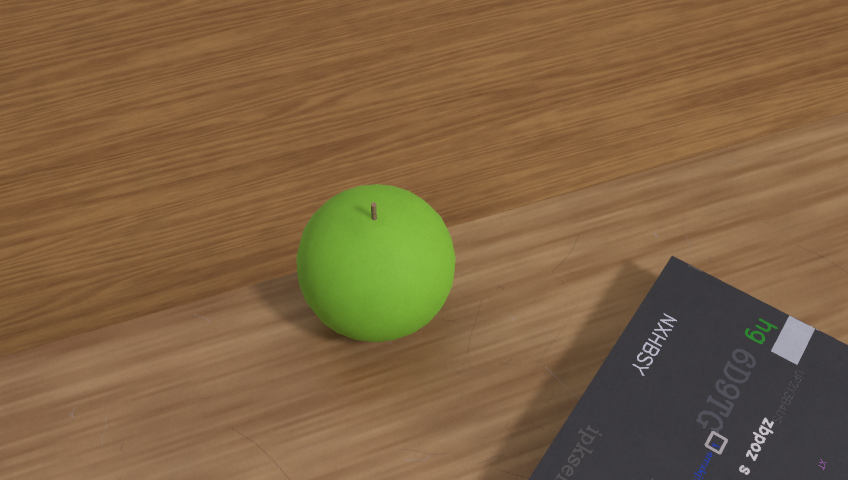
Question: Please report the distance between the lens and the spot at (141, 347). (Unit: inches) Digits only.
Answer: 18.3

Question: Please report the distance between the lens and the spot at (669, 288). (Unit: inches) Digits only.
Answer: 18.1

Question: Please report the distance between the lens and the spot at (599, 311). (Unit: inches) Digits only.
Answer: 19.0

